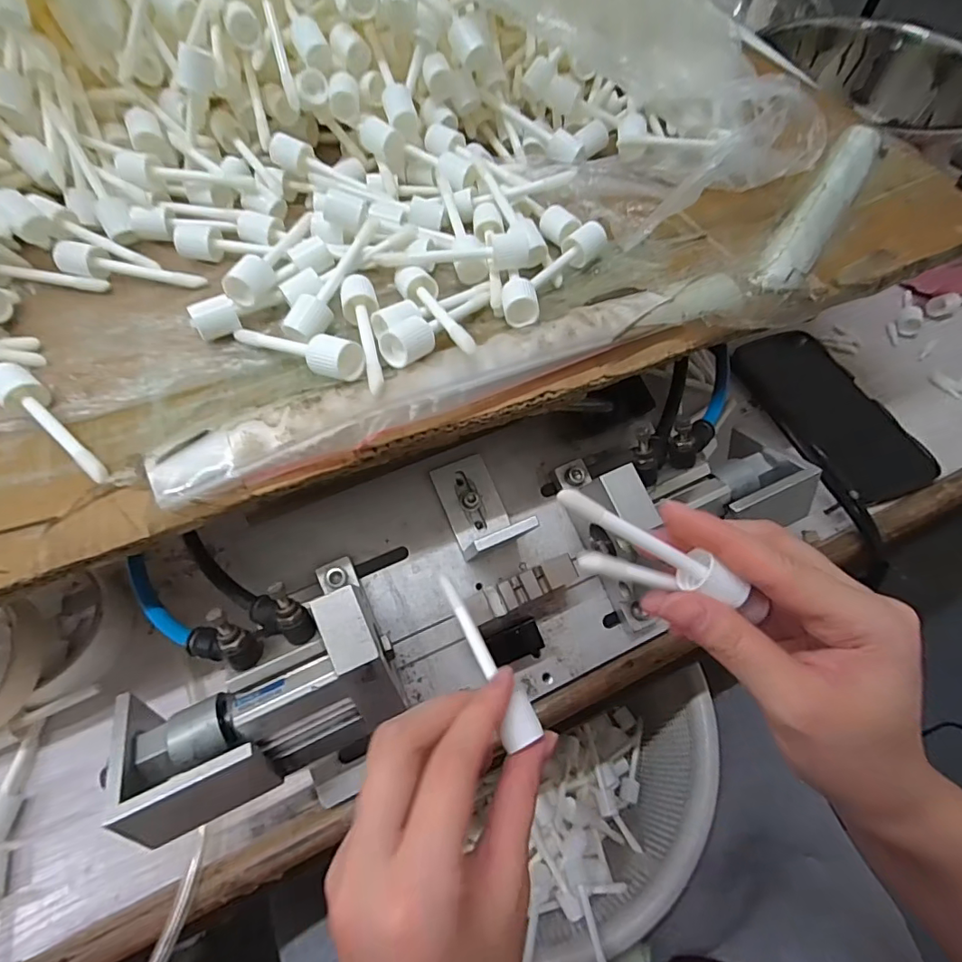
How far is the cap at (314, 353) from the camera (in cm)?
24.8
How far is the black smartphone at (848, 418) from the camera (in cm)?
42.3
